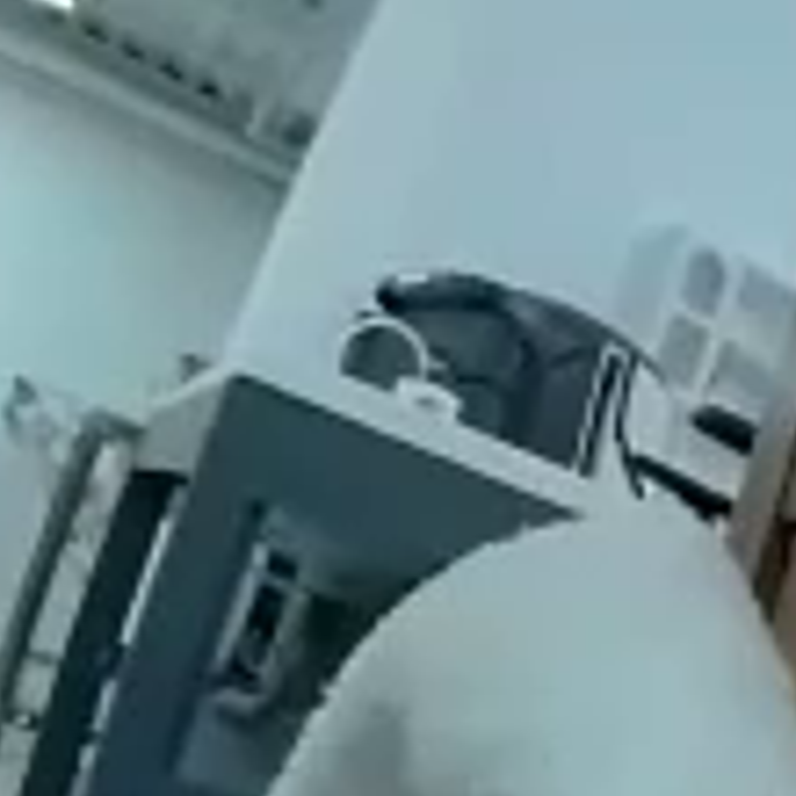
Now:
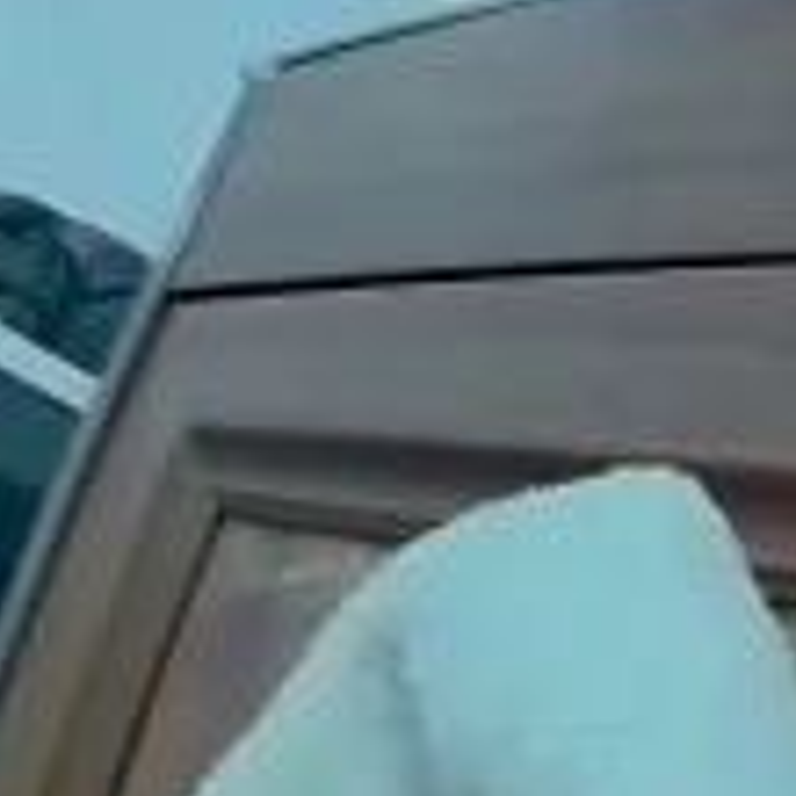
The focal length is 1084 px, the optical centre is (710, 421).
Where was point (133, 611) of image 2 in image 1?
out of view
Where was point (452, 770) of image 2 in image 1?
moved
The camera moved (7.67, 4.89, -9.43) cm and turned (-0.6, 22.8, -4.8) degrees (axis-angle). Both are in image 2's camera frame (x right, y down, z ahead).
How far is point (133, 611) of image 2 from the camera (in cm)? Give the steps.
Match in image 1: out of view, so can't triangulate
Estimated depth ≈ 22.2 cm
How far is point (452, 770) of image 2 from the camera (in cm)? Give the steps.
Match in image 1: it moved, so can't triangulate
Estimated depth ≈ 10.7 cm
